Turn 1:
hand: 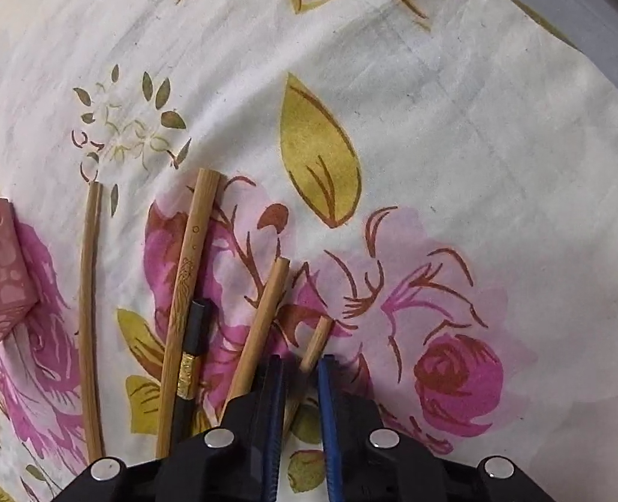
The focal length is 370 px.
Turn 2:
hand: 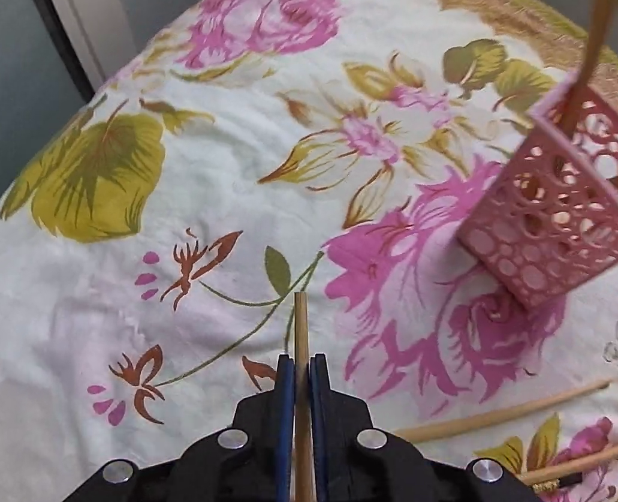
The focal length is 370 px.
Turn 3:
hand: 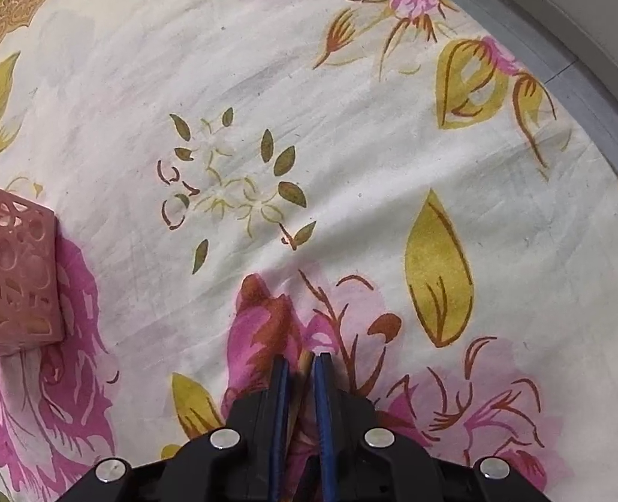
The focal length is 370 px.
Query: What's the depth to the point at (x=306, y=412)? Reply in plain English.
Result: The camera is separated from the point at (x=306, y=412) by 120mm.
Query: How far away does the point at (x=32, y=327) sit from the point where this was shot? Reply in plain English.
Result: The range from the camera to the point at (x=32, y=327) is 125mm.
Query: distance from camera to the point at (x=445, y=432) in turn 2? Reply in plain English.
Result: The range from the camera to the point at (x=445, y=432) in turn 2 is 155mm.
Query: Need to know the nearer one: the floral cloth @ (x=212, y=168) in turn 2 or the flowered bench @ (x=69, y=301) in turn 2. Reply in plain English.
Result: Between the floral cloth @ (x=212, y=168) in turn 2 and the flowered bench @ (x=69, y=301) in turn 2, the one more in the foreground is the flowered bench.
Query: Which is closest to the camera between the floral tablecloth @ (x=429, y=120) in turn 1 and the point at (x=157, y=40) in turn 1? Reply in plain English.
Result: Of the floral tablecloth @ (x=429, y=120) in turn 1 and the point at (x=157, y=40) in turn 1, the one in front from the camera's view is the floral tablecloth @ (x=429, y=120) in turn 1.
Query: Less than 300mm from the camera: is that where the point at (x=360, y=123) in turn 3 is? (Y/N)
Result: Y
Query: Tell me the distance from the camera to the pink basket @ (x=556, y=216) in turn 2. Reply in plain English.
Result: Relative to the camera, the pink basket @ (x=556, y=216) in turn 2 sits at a depth of 131mm.
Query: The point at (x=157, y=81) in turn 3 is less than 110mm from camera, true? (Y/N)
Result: N
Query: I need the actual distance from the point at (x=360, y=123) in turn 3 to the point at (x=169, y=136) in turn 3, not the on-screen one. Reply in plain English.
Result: Taking depth into account, the point at (x=360, y=123) in turn 3 and the point at (x=169, y=136) in turn 3 are 83mm apart.
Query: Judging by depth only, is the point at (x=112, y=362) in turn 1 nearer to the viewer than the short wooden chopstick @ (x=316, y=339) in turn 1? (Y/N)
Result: N
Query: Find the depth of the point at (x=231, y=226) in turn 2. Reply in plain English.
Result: Measured from the camera, the point at (x=231, y=226) in turn 2 is 195mm away.
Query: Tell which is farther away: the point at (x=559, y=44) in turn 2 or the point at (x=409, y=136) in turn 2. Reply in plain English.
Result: Of the point at (x=559, y=44) in turn 2 and the point at (x=409, y=136) in turn 2, the camera is farther from the point at (x=559, y=44) in turn 2.
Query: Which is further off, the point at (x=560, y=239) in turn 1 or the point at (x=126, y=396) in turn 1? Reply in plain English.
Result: Looking at the point at (x=560, y=239) in turn 1 and the point at (x=126, y=396) in turn 1, the one further back is the point at (x=126, y=396) in turn 1.
